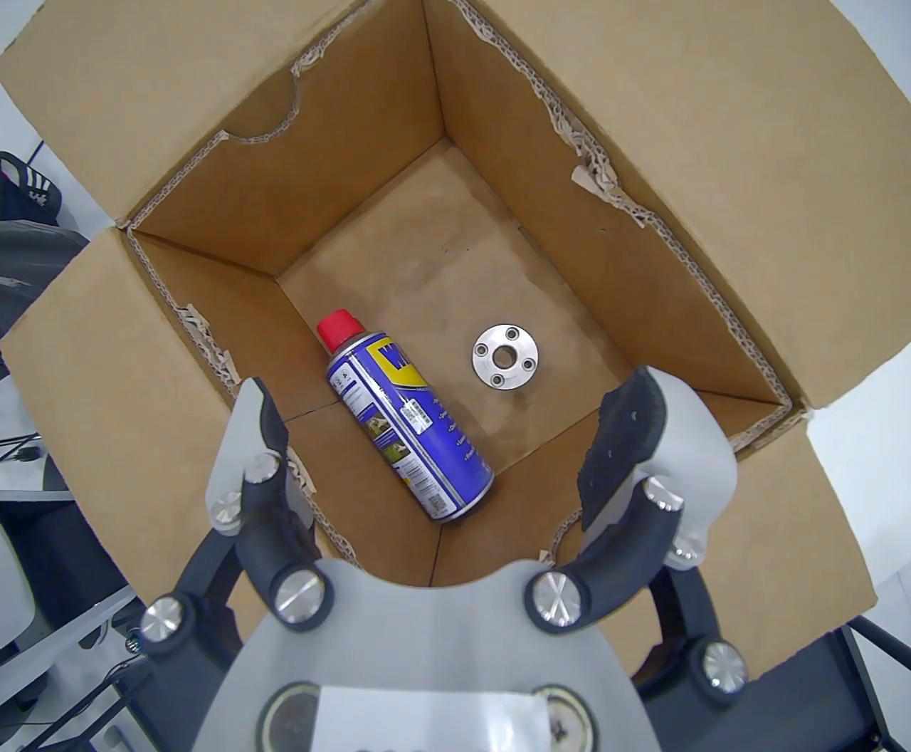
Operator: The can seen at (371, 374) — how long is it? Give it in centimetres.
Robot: 19.5
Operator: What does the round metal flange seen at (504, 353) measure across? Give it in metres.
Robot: 0.056
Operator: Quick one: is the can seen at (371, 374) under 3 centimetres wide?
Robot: No.
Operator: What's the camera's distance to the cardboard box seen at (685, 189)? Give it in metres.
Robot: 0.146
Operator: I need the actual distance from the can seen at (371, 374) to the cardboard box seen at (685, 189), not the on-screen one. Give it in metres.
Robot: 0.224
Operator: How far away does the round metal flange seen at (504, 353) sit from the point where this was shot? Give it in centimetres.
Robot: 30.4
